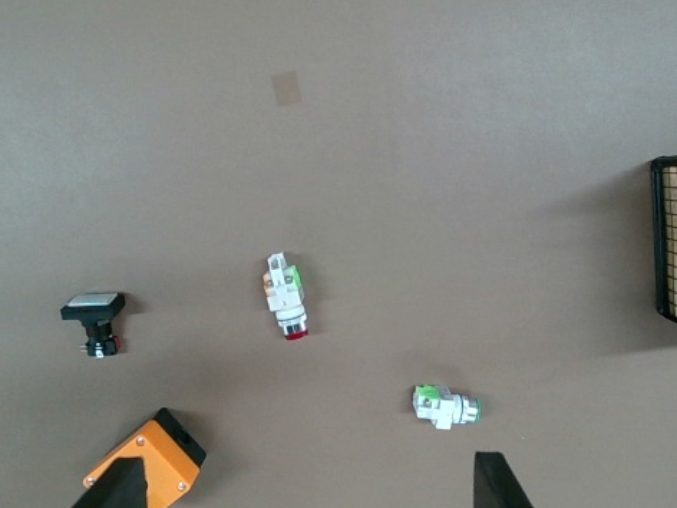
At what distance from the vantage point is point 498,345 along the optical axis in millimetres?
559

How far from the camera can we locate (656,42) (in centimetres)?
51.1

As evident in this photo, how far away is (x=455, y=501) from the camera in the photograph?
58.8 centimetres

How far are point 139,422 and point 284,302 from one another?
21.3cm

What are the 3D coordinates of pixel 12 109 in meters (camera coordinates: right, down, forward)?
(-0.311, -0.137, 0.532)

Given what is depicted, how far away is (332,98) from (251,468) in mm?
387

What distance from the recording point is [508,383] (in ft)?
1.856

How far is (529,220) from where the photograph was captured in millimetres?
539

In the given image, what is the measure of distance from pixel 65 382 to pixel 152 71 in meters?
0.326

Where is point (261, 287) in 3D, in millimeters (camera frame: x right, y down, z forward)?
(-76, 34, 555)

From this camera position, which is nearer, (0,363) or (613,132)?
(613,132)

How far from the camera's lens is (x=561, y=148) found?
0.528 m

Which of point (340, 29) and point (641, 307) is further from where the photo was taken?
point (641, 307)

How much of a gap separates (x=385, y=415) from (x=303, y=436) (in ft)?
0.290

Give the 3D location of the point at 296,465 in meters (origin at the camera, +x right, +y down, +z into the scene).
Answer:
(-0.044, 0.223, 0.584)

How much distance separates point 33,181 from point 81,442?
273mm

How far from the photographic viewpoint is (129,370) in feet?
1.873

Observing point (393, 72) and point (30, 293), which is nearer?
point (393, 72)

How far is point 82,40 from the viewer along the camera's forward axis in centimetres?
52.1

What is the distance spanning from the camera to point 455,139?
528mm

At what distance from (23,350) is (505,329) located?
1.611ft
